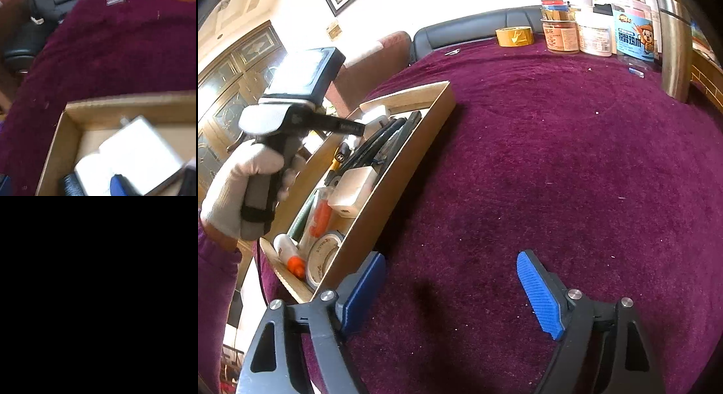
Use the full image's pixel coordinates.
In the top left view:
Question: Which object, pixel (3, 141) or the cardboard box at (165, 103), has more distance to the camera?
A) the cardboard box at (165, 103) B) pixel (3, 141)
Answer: B)

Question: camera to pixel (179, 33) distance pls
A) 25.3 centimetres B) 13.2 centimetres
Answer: A)

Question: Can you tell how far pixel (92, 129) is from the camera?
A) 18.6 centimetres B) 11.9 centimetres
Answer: A)

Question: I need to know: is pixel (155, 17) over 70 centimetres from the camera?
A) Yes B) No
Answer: B)

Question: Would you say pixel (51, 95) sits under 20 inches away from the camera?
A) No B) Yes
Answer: B)

